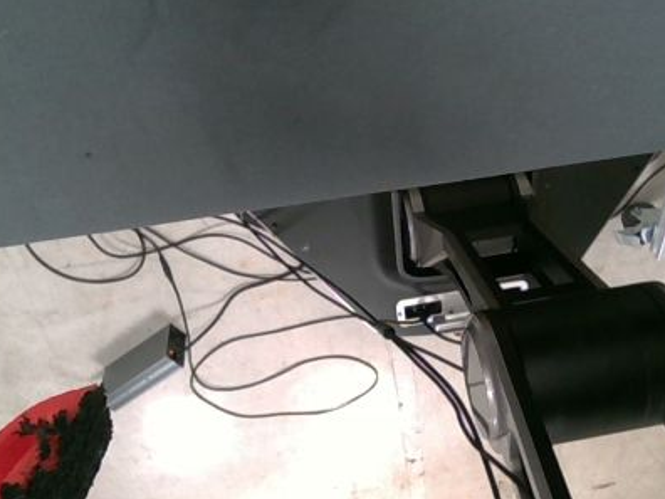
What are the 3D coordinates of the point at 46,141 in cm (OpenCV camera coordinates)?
(-8.9, -3.3, 20.9)

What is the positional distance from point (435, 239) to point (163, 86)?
26.53 inches

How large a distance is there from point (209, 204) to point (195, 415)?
5.102ft

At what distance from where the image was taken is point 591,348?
1.683ft

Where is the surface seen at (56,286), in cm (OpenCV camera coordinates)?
(-57.4, 7.8, 139.2)

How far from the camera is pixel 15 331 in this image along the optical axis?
57.45 inches

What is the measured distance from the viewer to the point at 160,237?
1.35 m

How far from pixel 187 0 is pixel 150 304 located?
1324 mm

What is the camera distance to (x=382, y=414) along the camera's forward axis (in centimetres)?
175.2

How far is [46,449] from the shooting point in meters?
0.08

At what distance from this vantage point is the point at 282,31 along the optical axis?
0.20 meters

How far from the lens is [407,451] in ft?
6.12

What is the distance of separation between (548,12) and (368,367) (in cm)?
148.1

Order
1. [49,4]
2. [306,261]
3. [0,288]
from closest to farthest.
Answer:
[49,4], [306,261], [0,288]

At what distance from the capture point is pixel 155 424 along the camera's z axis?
5.551 ft

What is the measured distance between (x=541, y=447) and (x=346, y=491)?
5.299ft

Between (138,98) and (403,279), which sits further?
(403,279)

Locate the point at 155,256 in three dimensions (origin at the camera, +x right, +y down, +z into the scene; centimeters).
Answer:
(-36.2, 1.5, 136.9)

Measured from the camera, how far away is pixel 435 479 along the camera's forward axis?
1966 millimetres

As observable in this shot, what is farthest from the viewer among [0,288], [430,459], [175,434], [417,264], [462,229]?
[430,459]

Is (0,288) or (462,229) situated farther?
(0,288)

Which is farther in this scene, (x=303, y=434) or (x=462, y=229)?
(x=303, y=434)

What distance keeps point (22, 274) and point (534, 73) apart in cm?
135.5
